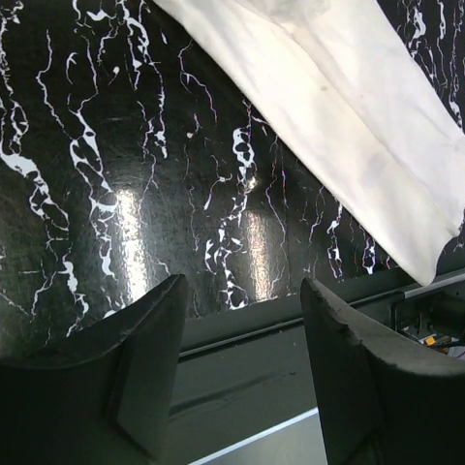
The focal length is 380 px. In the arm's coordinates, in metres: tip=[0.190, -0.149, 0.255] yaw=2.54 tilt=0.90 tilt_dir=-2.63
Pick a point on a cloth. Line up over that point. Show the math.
Cloth: pixel (325, 68)
Spot straight below the gripper: (120, 234)
Error right in the image ~ 0.235 m
Error up in the image ~ 0.193 m
Image right, in the arm's axes = (cos(yaw), sin(yaw)) = (cos(2.54), sin(2.54)) = (-0.824, 0.566)
Image up, in the arm's axes = (-sin(yaw), cos(yaw)) = (-0.566, -0.824)
Move = error right * image right + error up * image up = 0.235 * (-0.824, 0.566) + 0.193 * (-0.566, -0.824) = (-0.303, -0.026) m
New position = tip + move = (0.190, -0.149) + (-0.303, -0.026) = (-0.113, -0.175) m
Length of the move = sqrt((-0.303)**2 + (-0.026)**2) = 0.304 m
Lined up before the move (within 0.02 m)? 0.304 >= 0.02, so no
